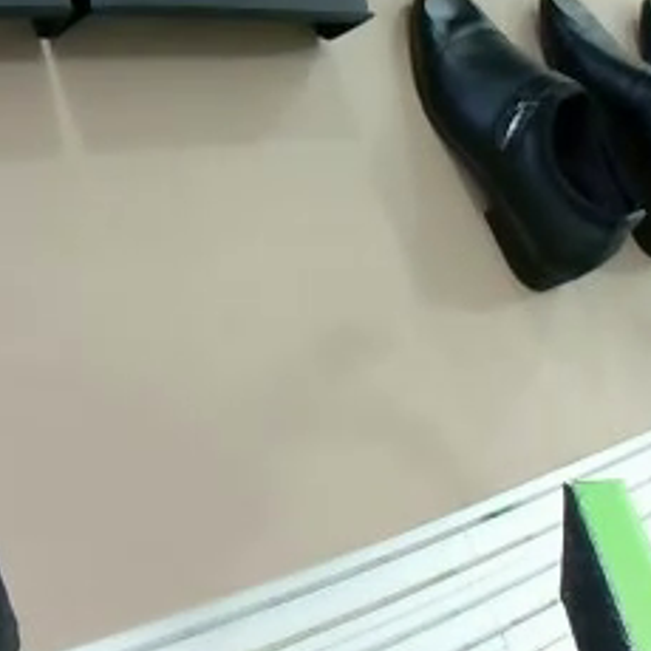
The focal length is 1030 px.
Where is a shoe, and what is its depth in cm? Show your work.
Pixel: (519, 123)
Edges: (456, 155), (580, 87)
Size in pixels = sqrt((580 - 456)**2 + (155 - 87)**2) = 141 px
True size ~ 10.6 cm
Distance from the camera = focal length * true size / size in pixels = 1030 * 10.6 / 141 = 77.4 cm
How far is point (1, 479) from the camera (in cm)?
51.1
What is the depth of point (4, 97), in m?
0.61
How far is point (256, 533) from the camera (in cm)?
56.8
